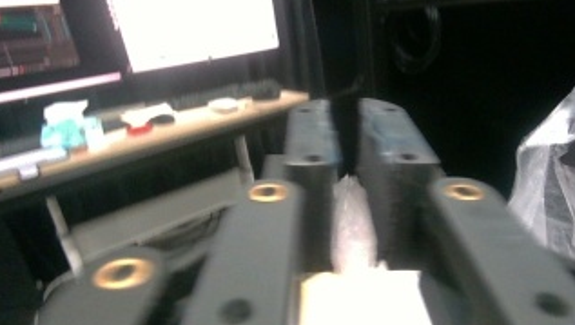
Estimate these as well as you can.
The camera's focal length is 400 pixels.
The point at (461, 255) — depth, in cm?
6.3 cm.

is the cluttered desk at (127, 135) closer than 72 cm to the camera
No.

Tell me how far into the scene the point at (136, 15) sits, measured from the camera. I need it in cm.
144.0 cm.

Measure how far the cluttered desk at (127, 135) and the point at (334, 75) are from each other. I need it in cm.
85.4 cm.

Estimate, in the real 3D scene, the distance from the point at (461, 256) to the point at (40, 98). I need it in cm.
158.0 cm.

